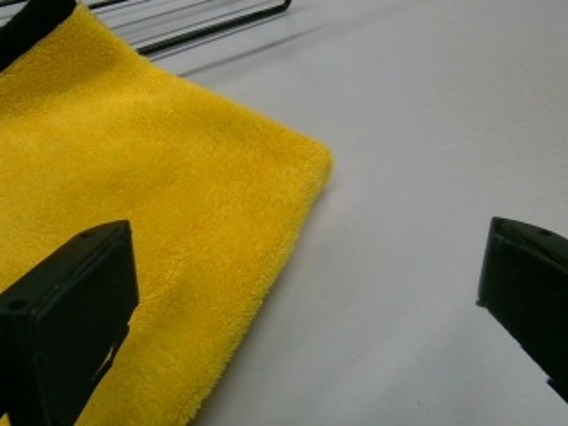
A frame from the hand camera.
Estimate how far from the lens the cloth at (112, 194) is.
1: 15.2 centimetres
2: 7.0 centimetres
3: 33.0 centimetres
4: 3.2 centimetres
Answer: 1
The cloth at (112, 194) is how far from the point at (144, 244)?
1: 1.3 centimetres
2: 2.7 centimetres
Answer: 2
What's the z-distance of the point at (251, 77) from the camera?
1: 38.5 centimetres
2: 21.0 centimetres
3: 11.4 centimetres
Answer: 2
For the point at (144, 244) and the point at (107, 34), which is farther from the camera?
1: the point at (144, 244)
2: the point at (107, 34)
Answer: 2
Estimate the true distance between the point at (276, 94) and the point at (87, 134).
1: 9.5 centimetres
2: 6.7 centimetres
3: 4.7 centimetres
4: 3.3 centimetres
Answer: 1
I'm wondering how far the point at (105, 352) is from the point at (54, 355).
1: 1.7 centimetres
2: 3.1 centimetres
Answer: 1
